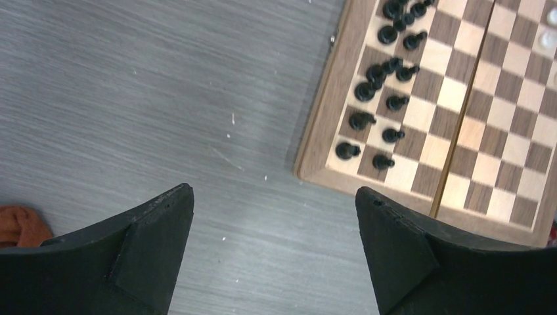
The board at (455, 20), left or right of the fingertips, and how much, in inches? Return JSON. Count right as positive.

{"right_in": 7.2}

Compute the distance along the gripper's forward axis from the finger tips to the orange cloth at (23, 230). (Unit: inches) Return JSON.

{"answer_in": 0.9}

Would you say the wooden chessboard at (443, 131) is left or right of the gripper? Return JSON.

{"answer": "right"}

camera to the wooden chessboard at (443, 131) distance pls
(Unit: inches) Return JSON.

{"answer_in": 11.3}

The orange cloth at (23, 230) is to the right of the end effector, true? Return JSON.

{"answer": false}

